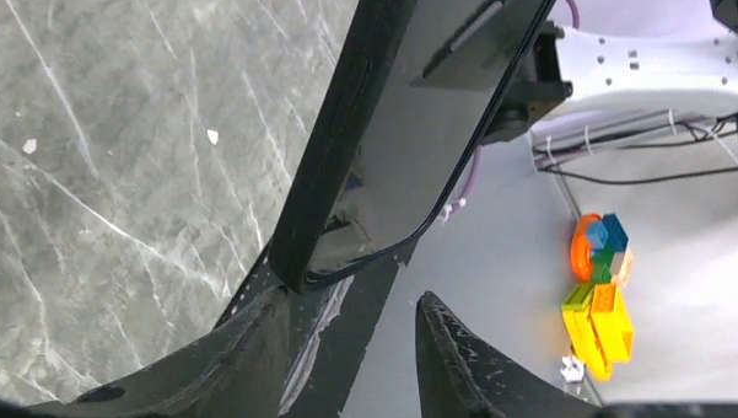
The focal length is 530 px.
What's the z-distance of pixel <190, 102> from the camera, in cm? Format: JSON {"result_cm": 32.9}
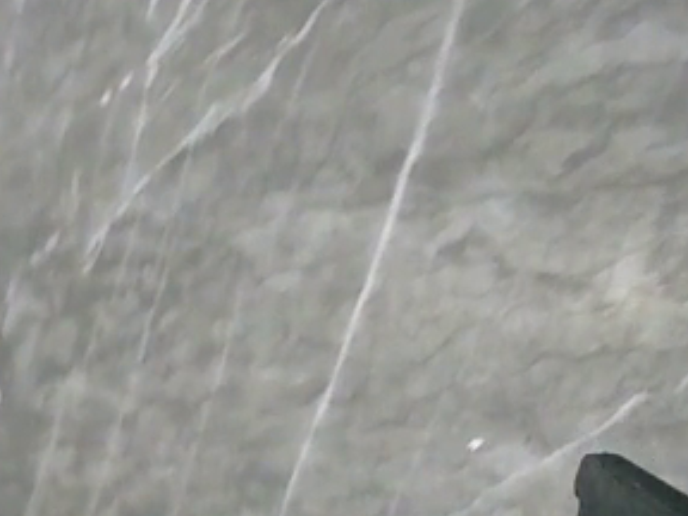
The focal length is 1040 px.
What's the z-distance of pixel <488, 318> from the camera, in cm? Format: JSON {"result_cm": 27.6}
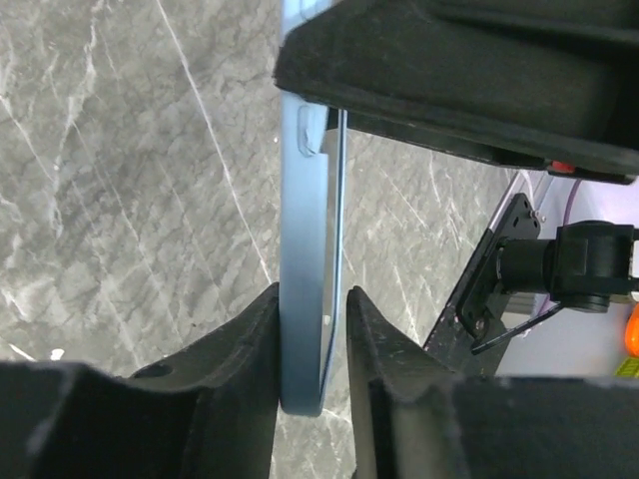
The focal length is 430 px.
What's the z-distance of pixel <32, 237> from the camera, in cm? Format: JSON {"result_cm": 23.9}
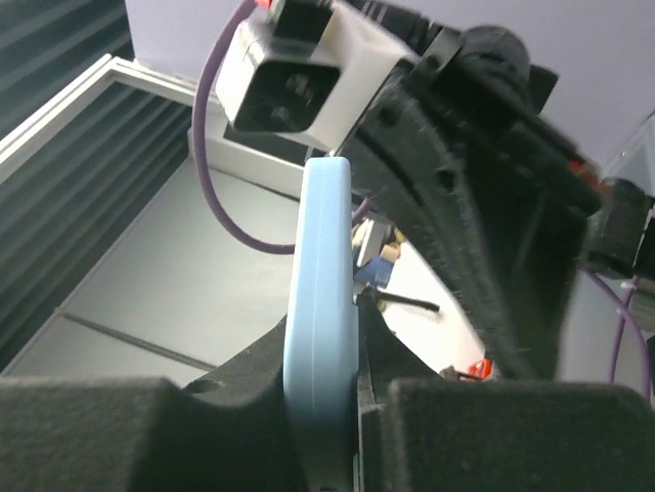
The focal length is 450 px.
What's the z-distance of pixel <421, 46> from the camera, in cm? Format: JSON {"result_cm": 23.9}
